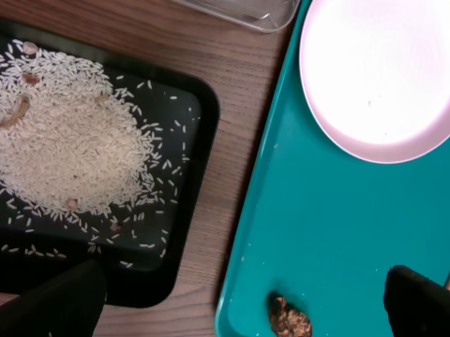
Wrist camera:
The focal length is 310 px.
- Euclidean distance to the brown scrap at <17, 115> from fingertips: 22.9 centimeters
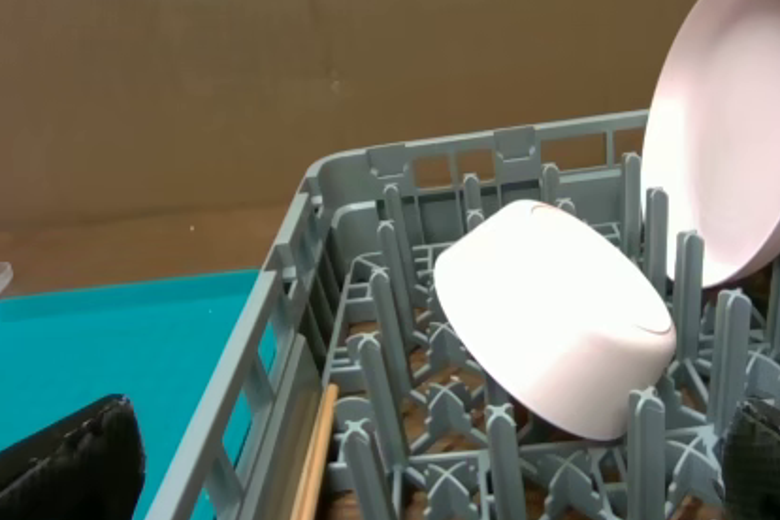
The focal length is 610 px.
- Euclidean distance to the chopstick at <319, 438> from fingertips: 23.7 centimeters
